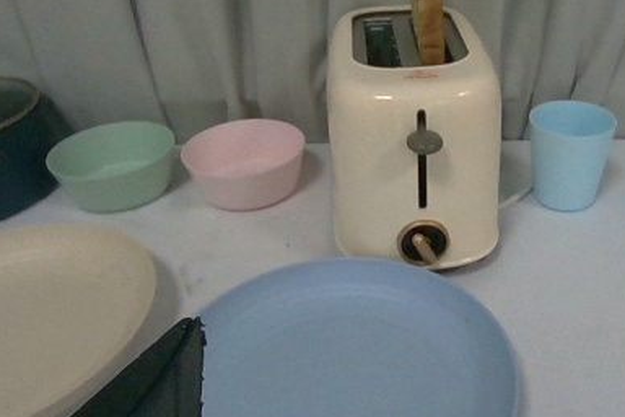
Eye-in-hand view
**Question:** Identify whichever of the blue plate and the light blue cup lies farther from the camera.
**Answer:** the light blue cup

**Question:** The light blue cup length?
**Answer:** 0.103m

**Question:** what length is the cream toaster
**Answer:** 0.185m

